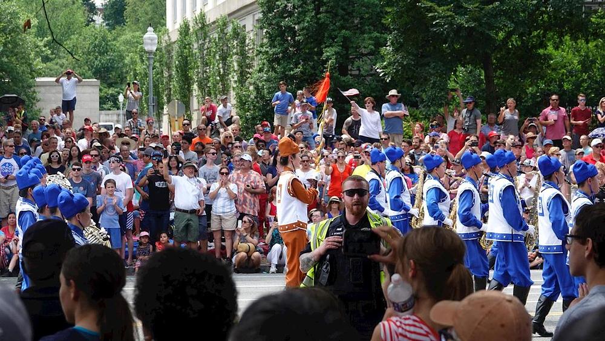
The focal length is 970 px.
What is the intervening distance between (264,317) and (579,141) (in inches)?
843

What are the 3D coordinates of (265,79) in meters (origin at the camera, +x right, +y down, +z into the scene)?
(-1.36, -3.40, 36.06)

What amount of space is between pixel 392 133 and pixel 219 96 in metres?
20.5

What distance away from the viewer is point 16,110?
951 inches

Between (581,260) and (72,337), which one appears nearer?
(72,337)

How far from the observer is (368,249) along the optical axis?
241 inches

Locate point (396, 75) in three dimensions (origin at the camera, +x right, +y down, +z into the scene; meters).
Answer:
(2.72, -2.75, 28.00)

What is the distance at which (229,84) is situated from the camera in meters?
41.9

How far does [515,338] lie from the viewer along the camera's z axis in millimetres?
2965

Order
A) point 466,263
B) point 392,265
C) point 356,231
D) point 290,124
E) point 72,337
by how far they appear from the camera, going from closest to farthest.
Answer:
point 72,337
point 392,265
point 356,231
point 466,263
point 290,124

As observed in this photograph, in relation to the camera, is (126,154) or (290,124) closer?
(126,154)

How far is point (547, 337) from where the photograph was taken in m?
10.1

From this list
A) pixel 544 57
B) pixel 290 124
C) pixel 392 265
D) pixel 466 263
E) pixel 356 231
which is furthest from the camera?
pixel 544 57

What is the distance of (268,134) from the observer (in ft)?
72.2

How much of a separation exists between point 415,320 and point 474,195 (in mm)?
8170

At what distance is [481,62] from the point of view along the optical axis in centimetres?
2791

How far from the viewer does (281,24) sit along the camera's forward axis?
35.6 m

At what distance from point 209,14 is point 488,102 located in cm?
2947

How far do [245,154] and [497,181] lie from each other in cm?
732

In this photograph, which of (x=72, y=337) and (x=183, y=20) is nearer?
(x=72, y=337)

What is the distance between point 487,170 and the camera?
16312 millimetres

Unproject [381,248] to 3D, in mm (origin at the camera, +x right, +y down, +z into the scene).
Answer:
(490, 485, 6012)

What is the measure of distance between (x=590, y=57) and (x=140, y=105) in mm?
29300
